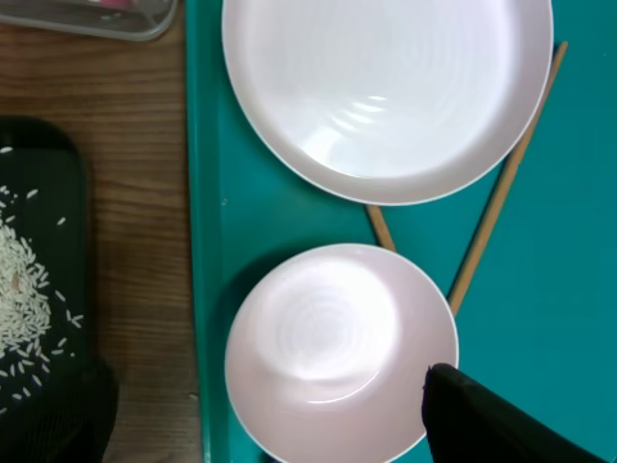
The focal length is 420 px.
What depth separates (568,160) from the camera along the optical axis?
28.0 cm

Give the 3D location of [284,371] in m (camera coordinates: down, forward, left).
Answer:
(0.079, 0.237, 0.014)

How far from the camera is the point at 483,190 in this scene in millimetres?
269

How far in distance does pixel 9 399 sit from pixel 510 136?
12.70 inches

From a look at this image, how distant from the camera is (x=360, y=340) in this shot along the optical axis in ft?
0.804

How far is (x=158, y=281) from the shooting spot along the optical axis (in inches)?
9.25

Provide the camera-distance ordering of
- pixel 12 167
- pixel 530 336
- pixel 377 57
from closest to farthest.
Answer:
pixel 12 167
pixel 377 57
pixel 530 336

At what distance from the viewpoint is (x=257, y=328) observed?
23.2 cm

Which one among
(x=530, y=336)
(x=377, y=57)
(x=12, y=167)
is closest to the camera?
(x=12, y=167)

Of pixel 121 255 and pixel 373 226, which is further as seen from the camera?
pixel 373 226

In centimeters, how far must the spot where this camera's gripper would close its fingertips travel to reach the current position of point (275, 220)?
15.5

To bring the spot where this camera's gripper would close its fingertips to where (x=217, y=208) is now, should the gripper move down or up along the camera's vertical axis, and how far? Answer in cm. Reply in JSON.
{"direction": "up", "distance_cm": 4.7}

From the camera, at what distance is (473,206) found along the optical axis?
10.55 inches

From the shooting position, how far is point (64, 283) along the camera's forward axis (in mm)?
221

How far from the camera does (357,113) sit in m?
0.245

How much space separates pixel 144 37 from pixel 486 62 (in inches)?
7.81

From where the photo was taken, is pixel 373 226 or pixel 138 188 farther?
pixel 373 226

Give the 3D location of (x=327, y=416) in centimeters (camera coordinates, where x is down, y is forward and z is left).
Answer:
(10.6, 24.1, -1.0)

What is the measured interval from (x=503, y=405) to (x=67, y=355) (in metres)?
0.230

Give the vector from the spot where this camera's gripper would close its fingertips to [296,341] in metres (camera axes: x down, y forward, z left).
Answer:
(0.029, 0.143, -0.002)

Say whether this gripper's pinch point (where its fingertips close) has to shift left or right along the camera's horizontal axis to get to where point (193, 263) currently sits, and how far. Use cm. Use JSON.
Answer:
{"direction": "left", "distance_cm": 5.4}

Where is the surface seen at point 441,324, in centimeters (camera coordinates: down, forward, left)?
(5.3, 24.3, -7.5)

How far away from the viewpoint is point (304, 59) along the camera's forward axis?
0.770 ft

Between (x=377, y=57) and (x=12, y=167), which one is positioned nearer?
(x=12, y=167)

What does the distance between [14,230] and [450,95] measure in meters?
0.260

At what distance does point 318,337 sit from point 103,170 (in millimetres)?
154

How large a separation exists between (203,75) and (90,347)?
0.539 feet
